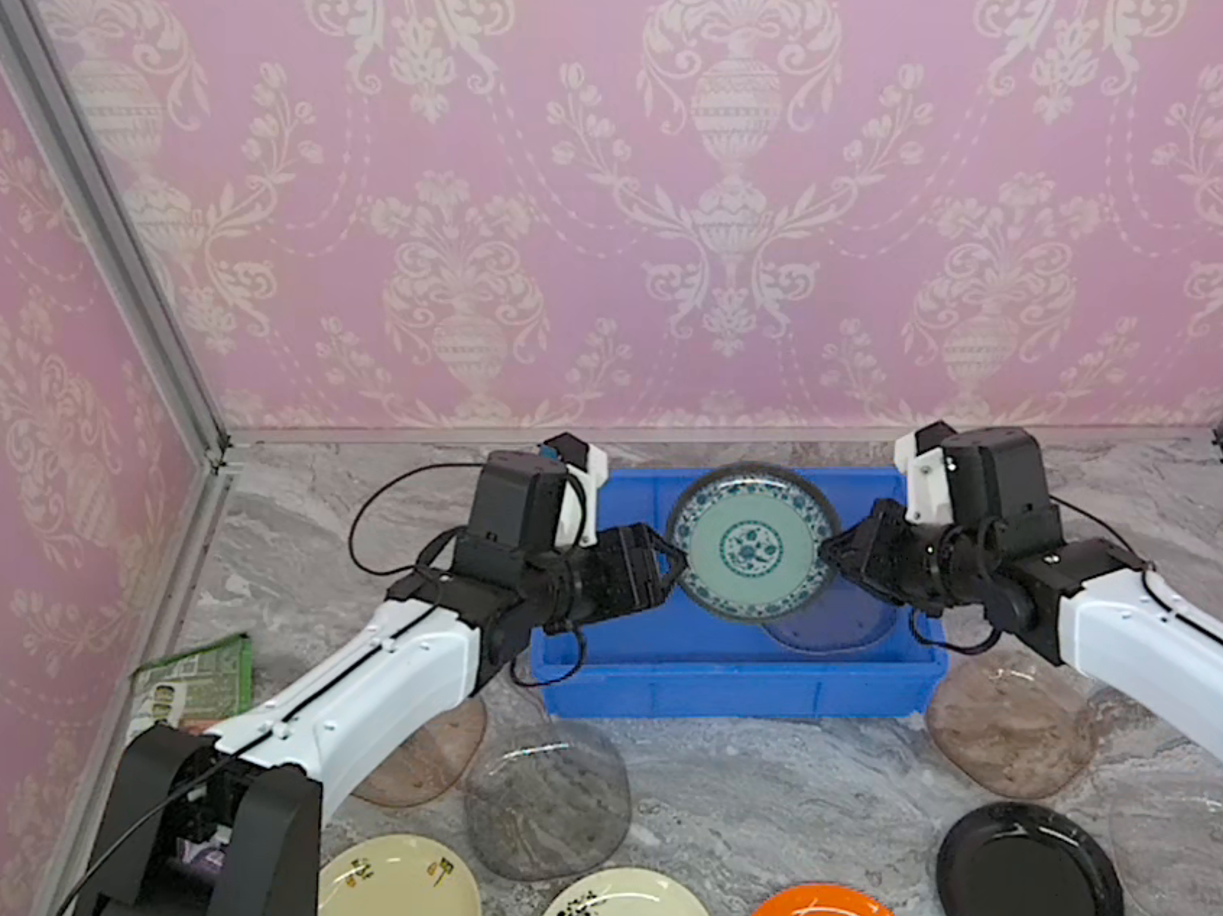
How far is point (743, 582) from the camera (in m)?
0.915
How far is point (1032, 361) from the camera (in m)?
1.194
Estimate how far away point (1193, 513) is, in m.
1.165
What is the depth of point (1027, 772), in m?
0.968
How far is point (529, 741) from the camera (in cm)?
99.5
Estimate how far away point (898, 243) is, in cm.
107.2
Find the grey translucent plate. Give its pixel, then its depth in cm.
(548, 798), 95.6 cm
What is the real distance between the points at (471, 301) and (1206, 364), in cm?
81.2
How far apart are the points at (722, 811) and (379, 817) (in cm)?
30.1
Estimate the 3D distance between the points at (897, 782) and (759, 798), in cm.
12.5
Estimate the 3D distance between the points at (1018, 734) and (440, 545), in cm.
57.5
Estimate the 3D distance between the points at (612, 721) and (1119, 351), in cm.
69.2
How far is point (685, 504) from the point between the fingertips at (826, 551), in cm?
12.8
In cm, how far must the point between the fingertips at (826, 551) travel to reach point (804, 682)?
13.4
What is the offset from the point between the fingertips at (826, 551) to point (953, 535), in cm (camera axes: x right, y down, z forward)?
7.5, -1.3, -12.8
